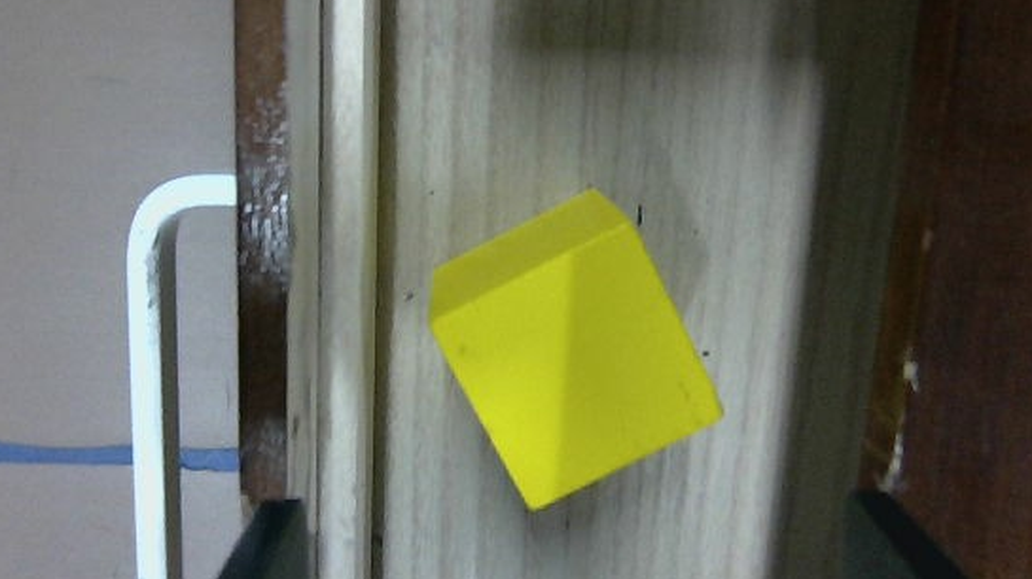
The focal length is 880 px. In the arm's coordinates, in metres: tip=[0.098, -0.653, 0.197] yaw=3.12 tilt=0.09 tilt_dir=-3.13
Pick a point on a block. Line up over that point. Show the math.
Block: pixel (563, 339)
Where the gripper would land: (537, 429)
Gap right in the picture ≈ 0.007 m
Gap up in the picture ≈ 0.021 m
Picture right, in the arm's axes = (cos(yaw), sin(yaw)) = (cos(3.12), sin(3.12)) = (-1.000, 0.022)
Picture up, in the arm's axes = (-sin(yaw), cos(yaw)) = (-0.022, -1.000)
Move = gap right × picture right + gap up × picture up = 0.007 × (-1.000, 0.022) + 0.021 × (-0.022, -1.000) = (-0.007, -0.021) m
Goal = tip + move = (0.098, -0.653) + (-0.007, -0.021) = (0.091, -0.674) m
Distance to move = √((-0.007)² + (-0.021)²) = 0.022 m
Already lined up (within 0.02 m)? 0.022 ≥ 0.02, so no
